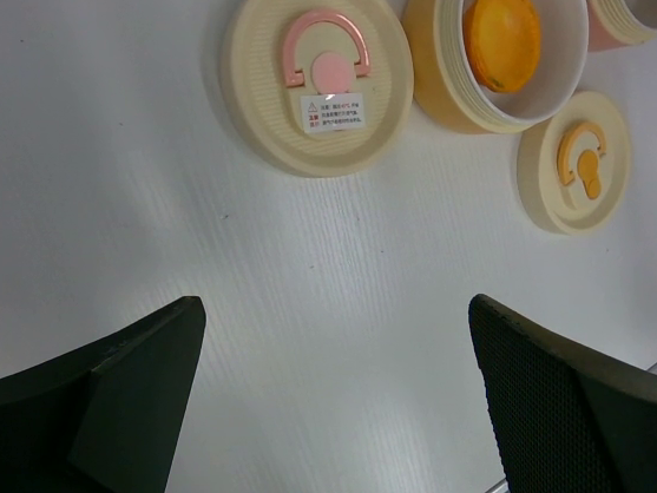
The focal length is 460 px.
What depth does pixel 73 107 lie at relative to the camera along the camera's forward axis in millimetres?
218

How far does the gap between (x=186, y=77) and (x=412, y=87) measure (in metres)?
0.133

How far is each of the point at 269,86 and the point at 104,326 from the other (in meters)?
0.153

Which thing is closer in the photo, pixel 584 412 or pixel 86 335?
pixel 584 412

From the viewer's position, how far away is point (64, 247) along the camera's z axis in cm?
22.4

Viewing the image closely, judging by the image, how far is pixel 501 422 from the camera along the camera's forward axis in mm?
120

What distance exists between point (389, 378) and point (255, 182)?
0.168 m

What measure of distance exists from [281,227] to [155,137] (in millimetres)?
85

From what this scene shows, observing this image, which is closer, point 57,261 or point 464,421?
point 57,261

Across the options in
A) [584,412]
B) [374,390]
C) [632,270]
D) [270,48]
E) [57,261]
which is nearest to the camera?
[584,412]

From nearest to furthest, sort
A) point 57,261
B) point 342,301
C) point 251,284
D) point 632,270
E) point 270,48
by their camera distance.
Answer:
point 57,261 → point 270,48 → point 251,284 → point 342,301 → point 632,270

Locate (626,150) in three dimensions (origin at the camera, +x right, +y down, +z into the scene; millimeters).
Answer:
(256, -82, 391)

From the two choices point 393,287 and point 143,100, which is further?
point 393,287

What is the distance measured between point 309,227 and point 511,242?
0.176m

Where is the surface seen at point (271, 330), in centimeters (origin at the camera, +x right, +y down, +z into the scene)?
(-3.5, 5.1, 28.0)

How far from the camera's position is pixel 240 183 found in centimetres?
25.9

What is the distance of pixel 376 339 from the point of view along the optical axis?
0.317 metres

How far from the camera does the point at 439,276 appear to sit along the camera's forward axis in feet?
1.099

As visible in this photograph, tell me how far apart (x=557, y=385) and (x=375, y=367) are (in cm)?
23.8

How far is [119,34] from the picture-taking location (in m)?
0.222

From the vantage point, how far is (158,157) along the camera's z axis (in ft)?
0.781

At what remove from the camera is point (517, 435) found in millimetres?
110

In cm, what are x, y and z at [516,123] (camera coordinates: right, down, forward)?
(11.5, -7.6, 28.2)
